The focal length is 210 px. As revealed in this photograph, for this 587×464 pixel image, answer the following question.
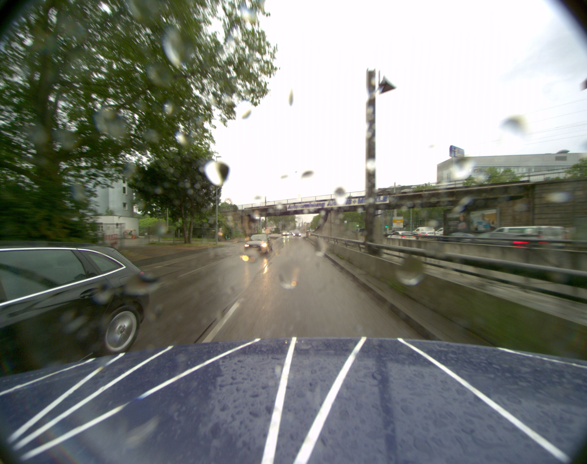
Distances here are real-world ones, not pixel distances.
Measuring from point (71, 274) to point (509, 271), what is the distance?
14.7 meters

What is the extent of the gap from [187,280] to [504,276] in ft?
46.8

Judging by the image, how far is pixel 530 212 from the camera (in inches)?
827

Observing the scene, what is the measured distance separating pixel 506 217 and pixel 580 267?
67.4 feet

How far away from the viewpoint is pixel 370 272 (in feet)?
20.8

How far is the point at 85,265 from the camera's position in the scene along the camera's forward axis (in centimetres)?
253

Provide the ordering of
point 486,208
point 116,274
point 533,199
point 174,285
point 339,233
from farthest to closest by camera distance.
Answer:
1. point 339,233
2. point 486,208
3. point 533,199
4. point 174,285
5. point 116,274

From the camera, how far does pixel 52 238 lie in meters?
8.82

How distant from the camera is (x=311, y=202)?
116 feet

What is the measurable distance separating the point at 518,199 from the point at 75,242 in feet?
123

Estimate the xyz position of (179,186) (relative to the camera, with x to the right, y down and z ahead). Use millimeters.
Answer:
(-10366, -4291, 18536)

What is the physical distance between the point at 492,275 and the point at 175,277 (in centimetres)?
1504

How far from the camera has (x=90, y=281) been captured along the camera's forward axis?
247 centimetres

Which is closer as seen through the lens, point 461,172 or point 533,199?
point 533,199

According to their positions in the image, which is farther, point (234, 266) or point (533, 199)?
point (533, 199)

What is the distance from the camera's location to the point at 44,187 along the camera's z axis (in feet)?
34.8

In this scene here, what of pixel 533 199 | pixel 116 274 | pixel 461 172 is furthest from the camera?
pixel 461 172

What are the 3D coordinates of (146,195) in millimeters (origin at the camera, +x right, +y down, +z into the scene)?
(-13091, -3399, 18225)

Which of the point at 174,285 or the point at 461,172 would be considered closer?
the point at 174,285

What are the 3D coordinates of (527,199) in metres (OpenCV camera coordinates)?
(23.98, -3.58, 21.24)

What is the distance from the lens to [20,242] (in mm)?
8297

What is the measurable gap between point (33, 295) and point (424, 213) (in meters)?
76.5

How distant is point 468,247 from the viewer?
1200 cm
